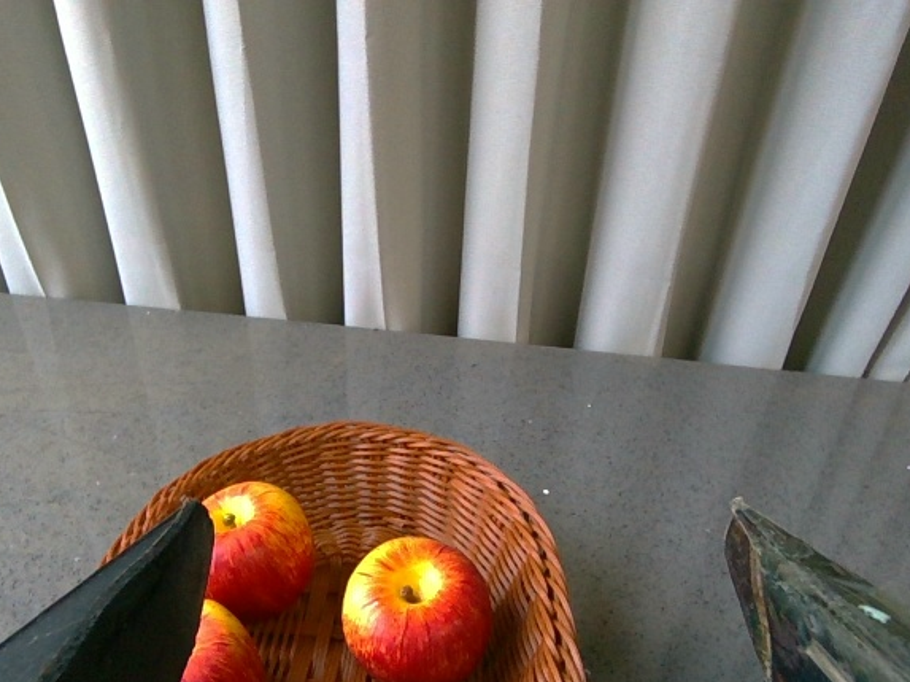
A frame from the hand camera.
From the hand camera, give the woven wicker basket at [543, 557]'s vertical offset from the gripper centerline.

0.166 meters down.

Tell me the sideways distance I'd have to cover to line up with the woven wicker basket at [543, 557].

0.062 meters right.

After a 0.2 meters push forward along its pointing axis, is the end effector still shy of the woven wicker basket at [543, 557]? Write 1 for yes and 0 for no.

0

